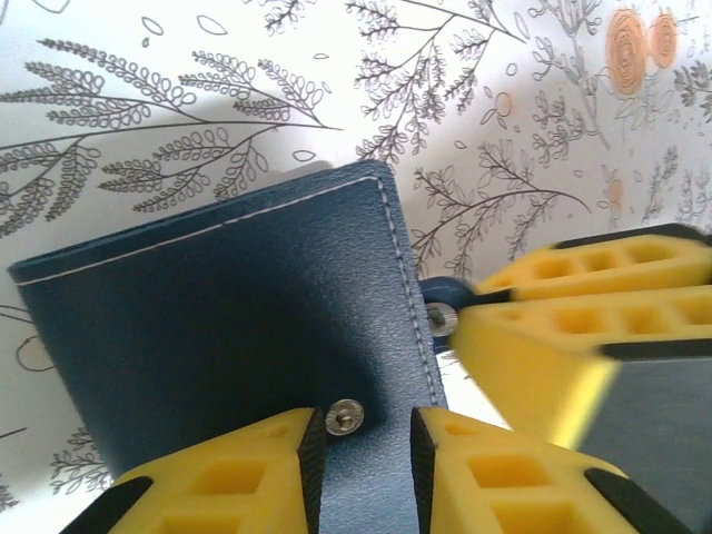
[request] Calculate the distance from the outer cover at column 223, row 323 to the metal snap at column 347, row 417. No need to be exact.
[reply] About 35 millimeters
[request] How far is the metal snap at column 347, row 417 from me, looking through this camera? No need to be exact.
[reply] About 97 millimeters
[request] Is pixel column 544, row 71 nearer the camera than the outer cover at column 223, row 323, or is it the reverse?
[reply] The outer cover at column 223, row 323
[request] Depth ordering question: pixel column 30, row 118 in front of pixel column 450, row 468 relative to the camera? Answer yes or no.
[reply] No
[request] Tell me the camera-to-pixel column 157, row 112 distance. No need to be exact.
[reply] About 97 millimeters
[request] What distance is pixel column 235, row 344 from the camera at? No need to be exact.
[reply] About 88 millimeters
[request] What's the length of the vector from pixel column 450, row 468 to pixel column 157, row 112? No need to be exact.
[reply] About 94 millimeters
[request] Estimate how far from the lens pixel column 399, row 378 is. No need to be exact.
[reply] About 101 millimeters
